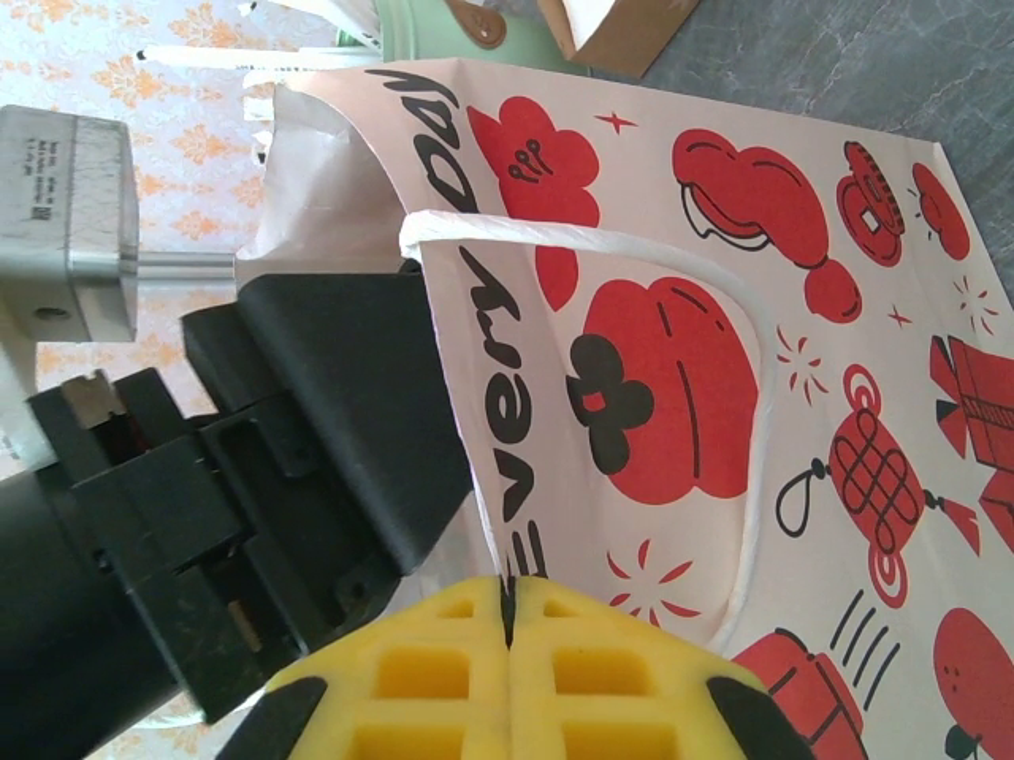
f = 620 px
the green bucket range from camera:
37.2 centimetres
